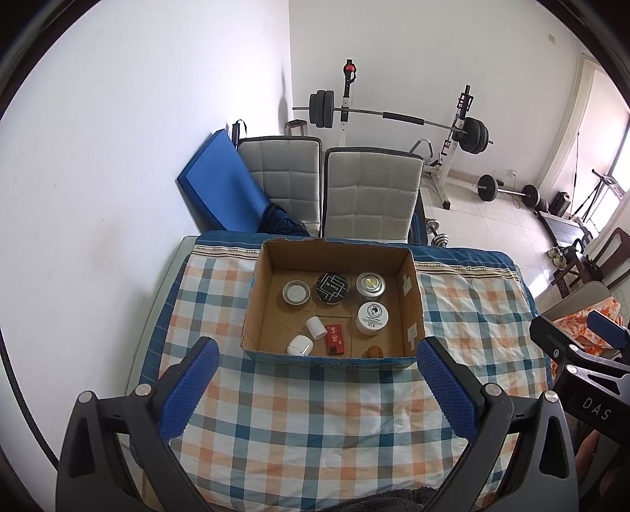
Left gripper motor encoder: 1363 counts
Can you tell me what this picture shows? A robot's grippers are positioned around an open cardboard box of small containers on a checked cloth, with chairs and weightlifting equipment in the background.
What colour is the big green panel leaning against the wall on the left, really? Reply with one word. Blue
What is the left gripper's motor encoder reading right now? 1363 counts
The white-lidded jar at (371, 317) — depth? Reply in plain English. The camera is 19.7 in from the white-lidded jar at (371, 317).
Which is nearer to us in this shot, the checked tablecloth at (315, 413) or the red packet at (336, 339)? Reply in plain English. The checked tablecloth, it seems.
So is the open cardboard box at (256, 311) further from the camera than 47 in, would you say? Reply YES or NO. NO.
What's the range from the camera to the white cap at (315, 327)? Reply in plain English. The white cap at (315, 327) sits about 19.7 in away.
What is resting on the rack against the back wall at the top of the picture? It is a barbell with black weight plates.
